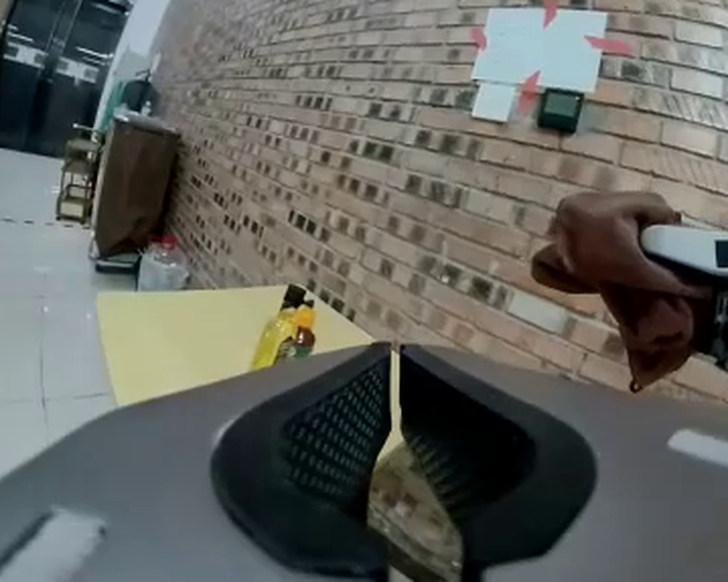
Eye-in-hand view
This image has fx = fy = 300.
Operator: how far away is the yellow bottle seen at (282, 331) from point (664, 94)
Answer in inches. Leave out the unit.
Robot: 33.4
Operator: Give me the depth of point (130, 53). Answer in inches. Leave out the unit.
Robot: 108.7
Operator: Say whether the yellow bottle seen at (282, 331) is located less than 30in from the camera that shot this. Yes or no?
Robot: Yes.
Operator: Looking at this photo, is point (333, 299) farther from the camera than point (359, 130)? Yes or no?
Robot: Yes.
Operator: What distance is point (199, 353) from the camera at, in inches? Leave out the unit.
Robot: 23.6
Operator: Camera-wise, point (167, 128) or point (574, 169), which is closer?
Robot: point (574, 169)
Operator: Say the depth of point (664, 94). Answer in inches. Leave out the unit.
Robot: 13.5
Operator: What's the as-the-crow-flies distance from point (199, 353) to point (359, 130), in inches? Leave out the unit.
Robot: 28.6
